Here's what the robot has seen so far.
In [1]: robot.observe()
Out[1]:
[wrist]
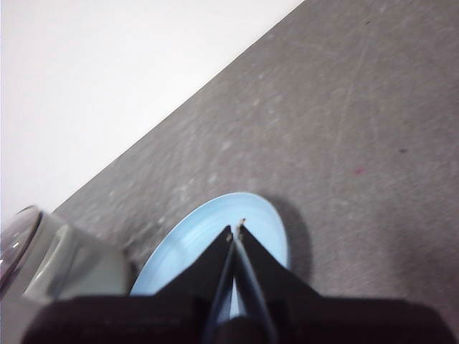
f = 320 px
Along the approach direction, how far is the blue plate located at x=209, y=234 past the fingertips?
0.19 m
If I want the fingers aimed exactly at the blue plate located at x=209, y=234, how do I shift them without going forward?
Left by 0.03 m; down by 0.12 m
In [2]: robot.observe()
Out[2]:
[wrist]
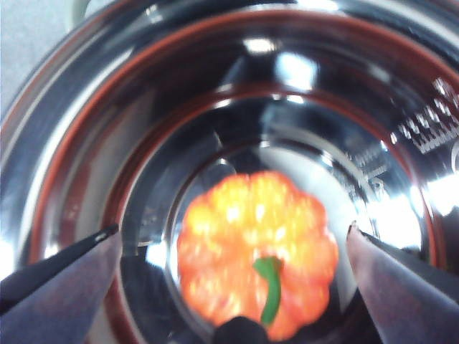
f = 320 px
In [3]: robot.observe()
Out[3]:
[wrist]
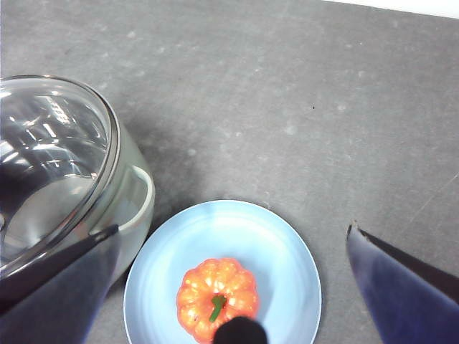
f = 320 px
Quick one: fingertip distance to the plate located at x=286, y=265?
0.24 m
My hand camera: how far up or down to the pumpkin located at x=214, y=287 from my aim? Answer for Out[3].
Down by 0.14 m
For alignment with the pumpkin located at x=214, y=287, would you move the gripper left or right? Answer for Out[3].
Left
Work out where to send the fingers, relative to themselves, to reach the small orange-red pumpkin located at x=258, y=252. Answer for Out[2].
Right by 0.01 m; down by 0.01 m; back by 0.00 m
